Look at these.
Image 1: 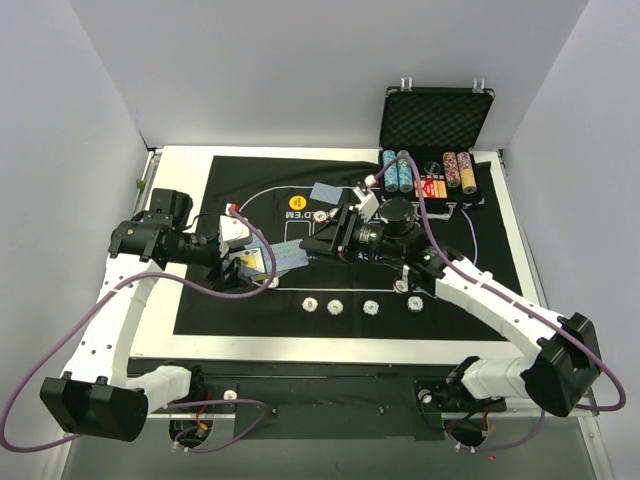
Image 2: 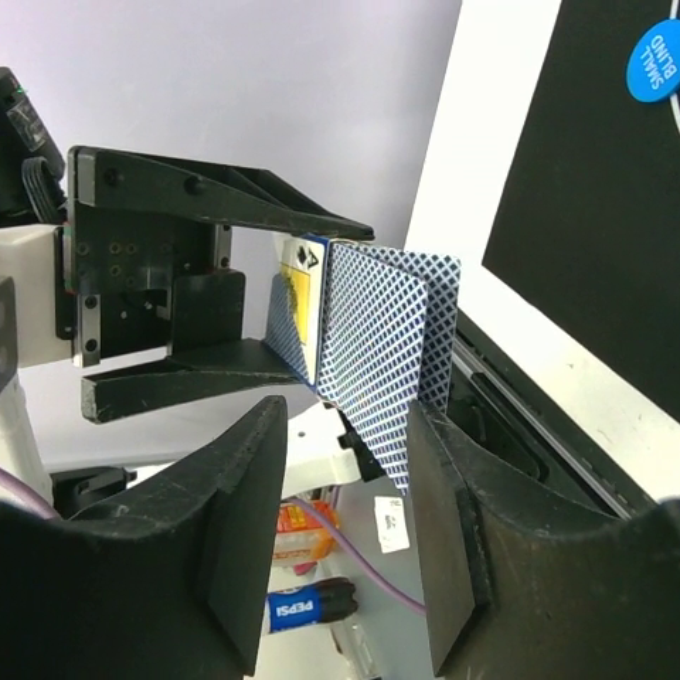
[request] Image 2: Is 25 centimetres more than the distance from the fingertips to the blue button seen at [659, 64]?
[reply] no
